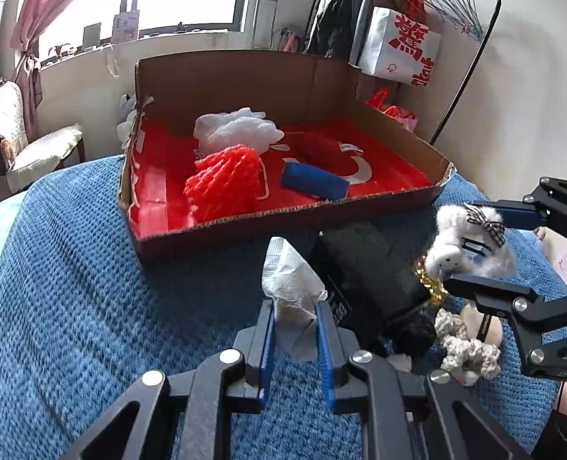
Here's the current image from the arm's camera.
<question>Determine whether the cardboard box at 252,82 is positioned at a distance of less than 800 mm from the camera. True or false?</question>
<answer>true</answer>
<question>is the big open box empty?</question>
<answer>No, it has things in it.</answer>
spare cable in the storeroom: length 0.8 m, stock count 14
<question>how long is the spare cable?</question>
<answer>The spare cable is 0.8 m long.</answer>
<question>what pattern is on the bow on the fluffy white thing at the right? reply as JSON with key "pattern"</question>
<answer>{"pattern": "checked"}</answer>
<question>For this image, determine the depth of the white puff at 235,128. Use millimetres.</question>
<answer>253 mm</answer>
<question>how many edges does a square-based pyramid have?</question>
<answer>A square-based pyramid has 8 edges.</answer>
<question>dist the blue roll at 313,181 to the point at 242,211 (millimetres)?</question>
<answer>93 mm</answer>
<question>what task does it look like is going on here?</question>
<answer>Grippers seem to be picking up small items on the bed, probably to sort them into the open box.</answer>
